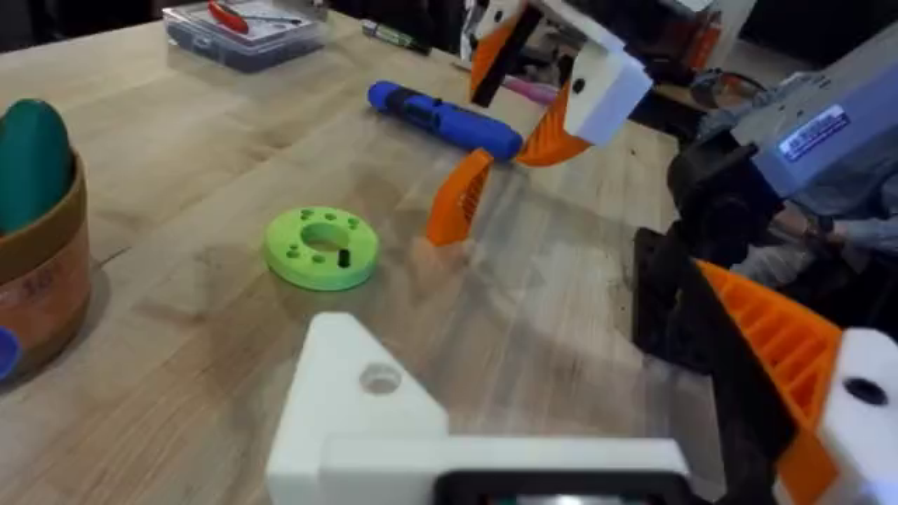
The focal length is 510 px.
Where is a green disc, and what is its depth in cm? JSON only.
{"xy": [319, 239], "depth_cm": 42.8}
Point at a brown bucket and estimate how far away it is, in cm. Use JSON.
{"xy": [45, 257], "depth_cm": 24.7}
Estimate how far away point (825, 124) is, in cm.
36.0
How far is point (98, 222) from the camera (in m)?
0.385
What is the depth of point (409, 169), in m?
0.572
